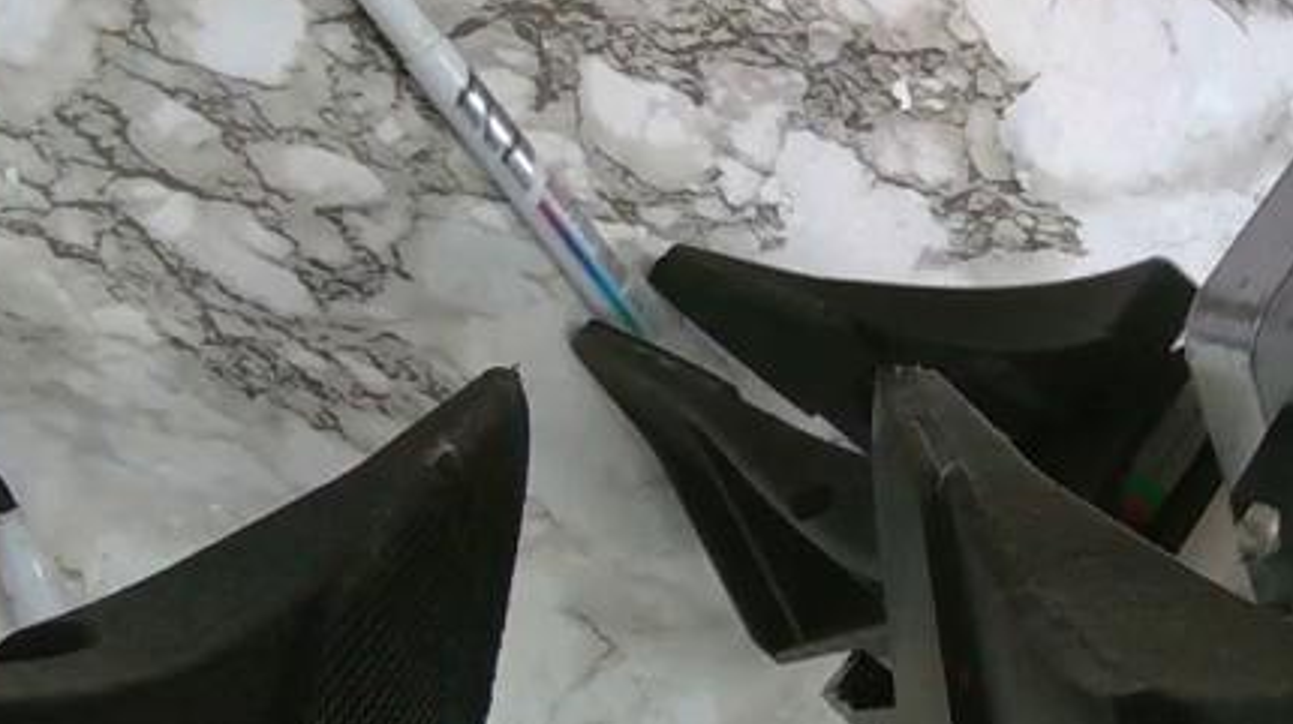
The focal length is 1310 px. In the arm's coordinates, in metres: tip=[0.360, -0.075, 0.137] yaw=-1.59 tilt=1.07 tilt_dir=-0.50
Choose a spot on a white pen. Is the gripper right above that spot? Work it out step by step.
White pen: at (31, 575)
Where the gripper would land: (289, 338)
Offset right in the image ≈ -0.043 m
Offset up in the image ≈ -0.038 m
Image right, in the arm's axes = (cos(yaw), sin(yaw)) = (cos(-1.59), sin(-1.59)) = (-0.019, -1.000)
Image up, in the arm's axes = (-sin(yaw), cos(yaw)) = (1.000, -0.019)
Move = offset right · image right + offset up · image up = -0.043 · (-0.019, -1.000) + (-0.038) · (1.000, -0.019) = (-0.037, 0.044) m
Goal = tip + move = (0.360, -0.075) + (-0.037, 0.044) = (0.323, -0.031) m
Length of the move = √((-0.037)² + 0.044²) = 0.057 m
Lined up (within 0.02 m)? 0.057 ≥ 0.02, so no
